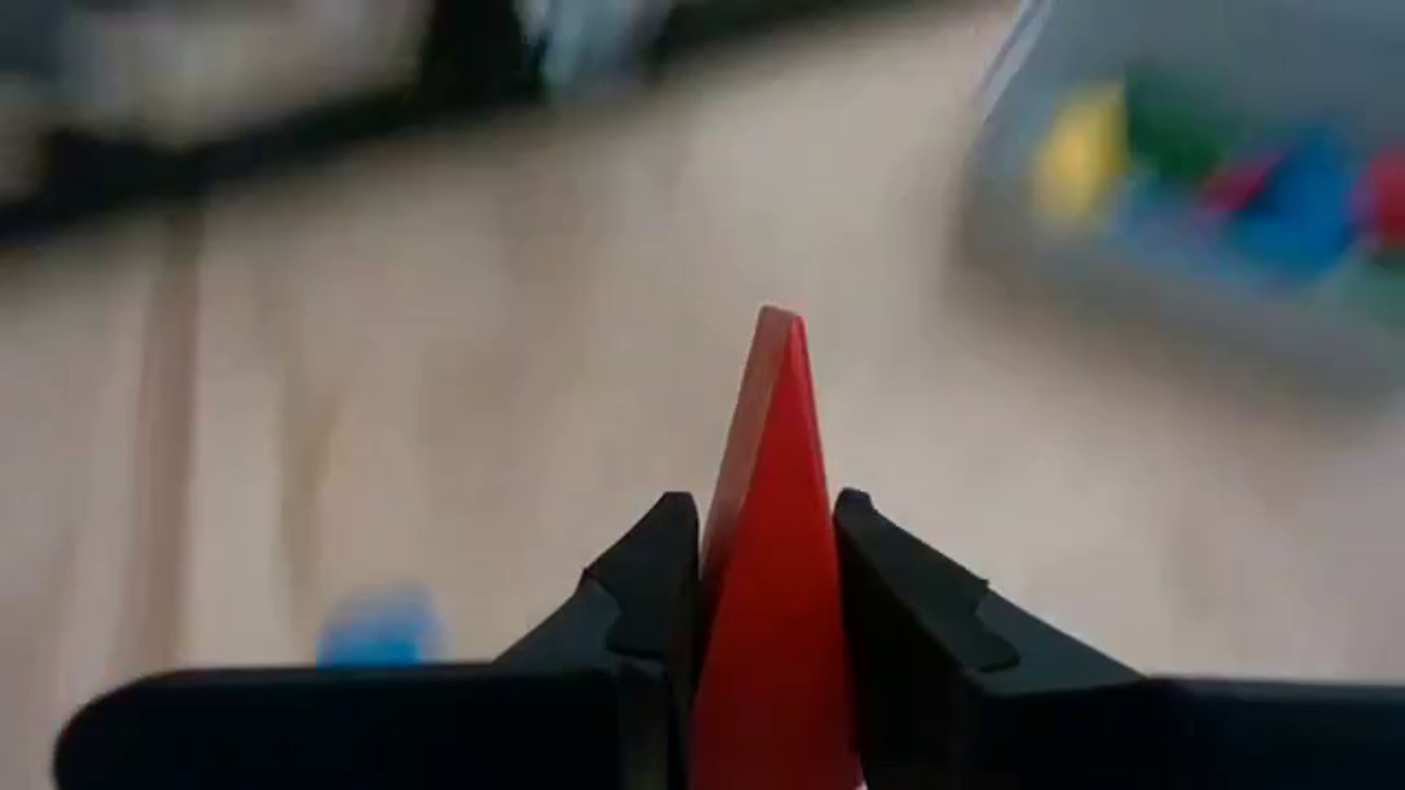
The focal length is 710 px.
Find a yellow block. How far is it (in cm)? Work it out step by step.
Location: (1081, 161)
Edge pixels: (1050, 133), (1122, 175)
Size in pixels = sqrt((1122 - 1050)**2 + (175 - 133)**2) = 83 px
Physical size ~ 3.8 cm
Distance from the camera = focal length * physical size / size in pixels = 710 * 3.8 / 83 = 32.5 cm
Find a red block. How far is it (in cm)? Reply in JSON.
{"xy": [773, 705], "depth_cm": 8.0}
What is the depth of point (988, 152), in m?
0.332
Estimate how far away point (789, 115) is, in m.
0.368
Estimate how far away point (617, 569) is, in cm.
7.7
